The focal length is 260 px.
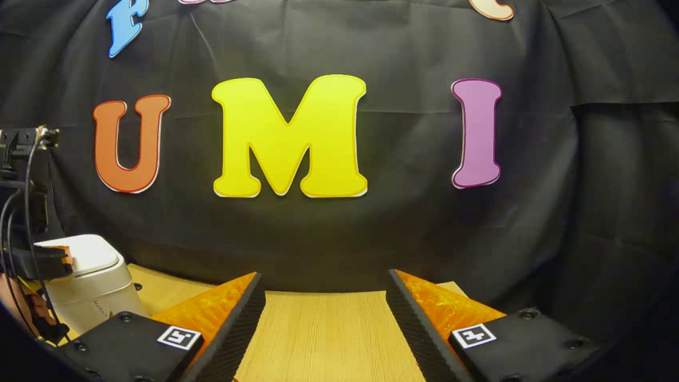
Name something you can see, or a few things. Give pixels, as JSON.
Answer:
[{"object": "bin", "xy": [91, 278]}]

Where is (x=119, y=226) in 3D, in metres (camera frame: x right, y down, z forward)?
(-0.681, 0.154, 0.574)

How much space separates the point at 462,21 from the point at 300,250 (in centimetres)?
86.2

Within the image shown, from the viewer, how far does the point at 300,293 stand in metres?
0.706

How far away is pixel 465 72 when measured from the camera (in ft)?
1.766

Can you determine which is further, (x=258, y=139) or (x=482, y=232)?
(x=482, y=232)

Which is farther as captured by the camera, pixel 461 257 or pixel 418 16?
pixel 461 257

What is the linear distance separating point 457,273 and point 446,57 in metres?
0.706

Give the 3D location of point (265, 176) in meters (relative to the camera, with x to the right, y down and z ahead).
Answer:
(-0.170, -0.035, 0.571)

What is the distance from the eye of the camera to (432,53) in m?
0.532

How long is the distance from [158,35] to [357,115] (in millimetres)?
659

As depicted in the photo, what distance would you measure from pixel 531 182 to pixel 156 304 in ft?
3.767

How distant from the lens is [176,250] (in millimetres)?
609

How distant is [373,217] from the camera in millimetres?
606

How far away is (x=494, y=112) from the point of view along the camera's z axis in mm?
555

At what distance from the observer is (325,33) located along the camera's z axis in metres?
0.517

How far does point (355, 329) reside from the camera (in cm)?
55.1
